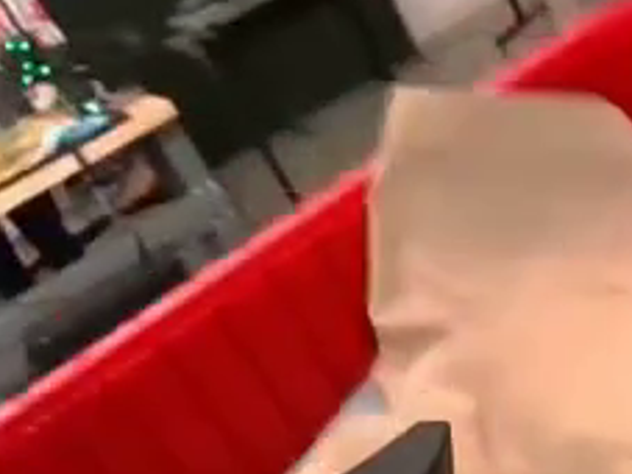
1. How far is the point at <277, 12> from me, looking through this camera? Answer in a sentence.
The picture puts the point at <277, 12> at a depth of 9.9 ft.
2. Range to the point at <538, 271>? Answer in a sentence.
The point at <538, 271> appears at a camera distance of 1.5 ft.
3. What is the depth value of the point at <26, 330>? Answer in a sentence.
The z-distance from the camera to the point at <26, 330> is 8.8 ft.
